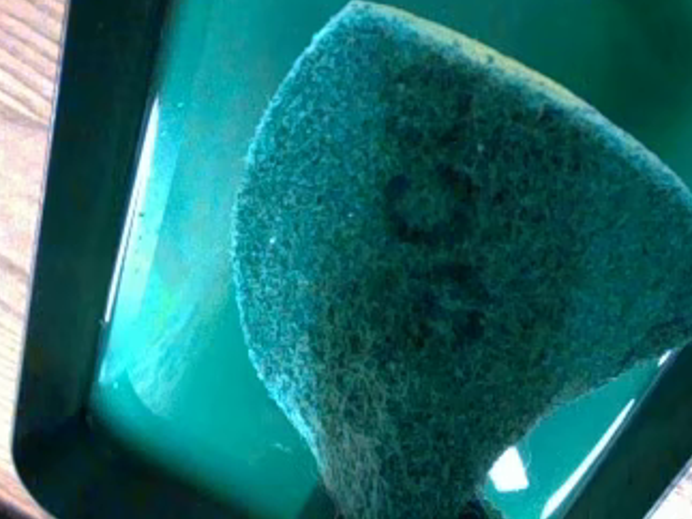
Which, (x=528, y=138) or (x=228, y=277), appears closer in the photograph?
(x=528, y=138)

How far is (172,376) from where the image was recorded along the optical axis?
263mm

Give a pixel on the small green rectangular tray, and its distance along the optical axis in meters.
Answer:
(129, 168), 0.229 meters

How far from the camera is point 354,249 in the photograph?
7.6 centimetres

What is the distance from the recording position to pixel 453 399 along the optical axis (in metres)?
0.071

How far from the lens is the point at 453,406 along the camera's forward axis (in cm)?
7.1

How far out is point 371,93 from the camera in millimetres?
78

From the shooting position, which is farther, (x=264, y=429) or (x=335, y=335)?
(x=264, y=429)

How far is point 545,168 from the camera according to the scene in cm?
7.4

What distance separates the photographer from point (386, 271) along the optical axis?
75 millimetres

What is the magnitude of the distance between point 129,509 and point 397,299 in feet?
0.758

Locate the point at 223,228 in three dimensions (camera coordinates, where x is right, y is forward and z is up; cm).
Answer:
(-3.9, 23.1, 1.0)

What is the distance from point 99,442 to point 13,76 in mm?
140

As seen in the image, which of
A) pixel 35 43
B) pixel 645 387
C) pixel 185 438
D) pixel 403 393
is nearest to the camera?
pixel 403 393

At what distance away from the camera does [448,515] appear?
72 mm

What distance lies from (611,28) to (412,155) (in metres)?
0.119

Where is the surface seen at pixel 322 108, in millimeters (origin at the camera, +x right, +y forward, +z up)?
(-3, 81, 17)

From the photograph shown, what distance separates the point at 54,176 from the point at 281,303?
0.146 meters

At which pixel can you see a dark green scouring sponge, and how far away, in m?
[463, 275], 0.072 m
